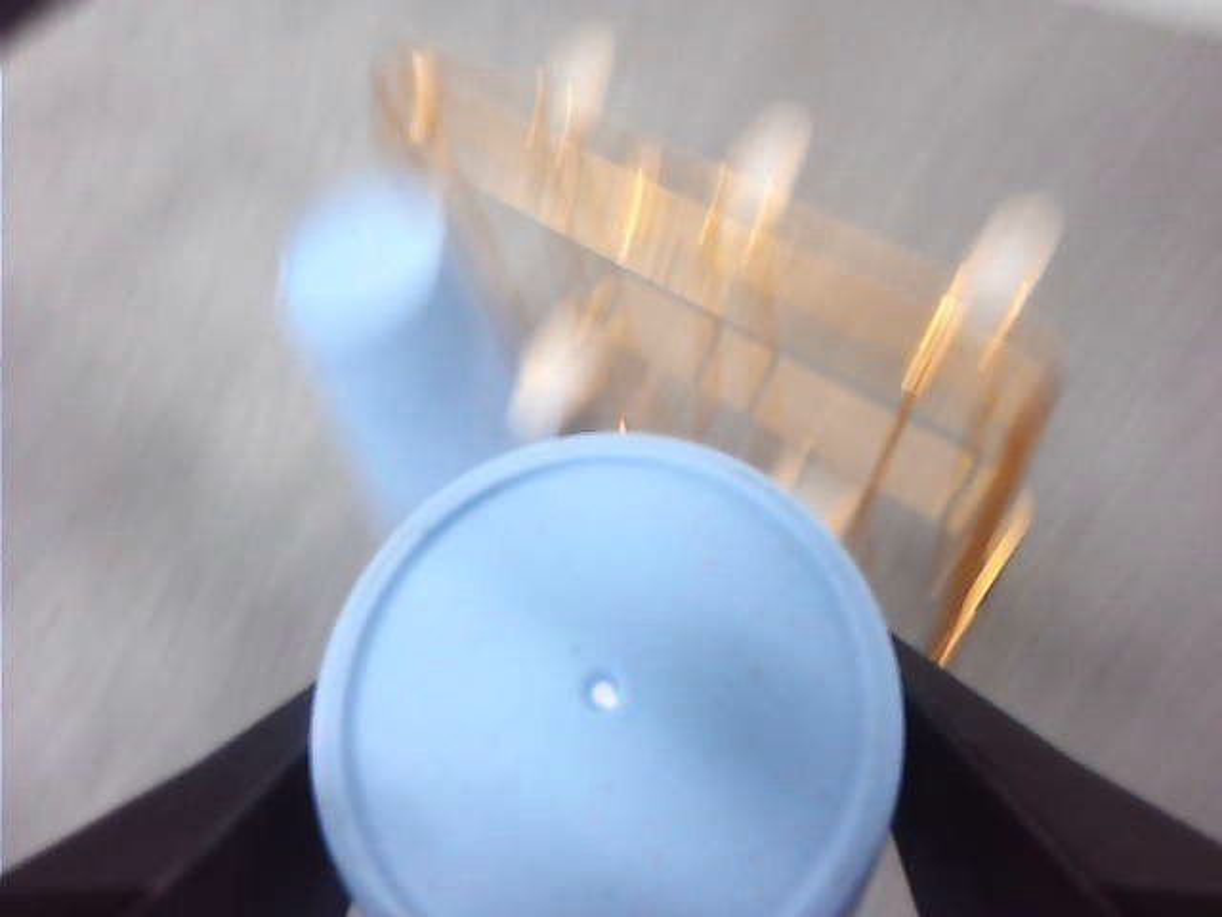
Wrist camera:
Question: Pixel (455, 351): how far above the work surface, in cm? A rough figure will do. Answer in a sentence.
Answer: It's 13 cm up.

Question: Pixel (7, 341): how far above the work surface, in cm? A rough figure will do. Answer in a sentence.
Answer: It's 0 cm up.

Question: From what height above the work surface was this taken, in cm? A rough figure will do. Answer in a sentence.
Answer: It's 35 cm up.

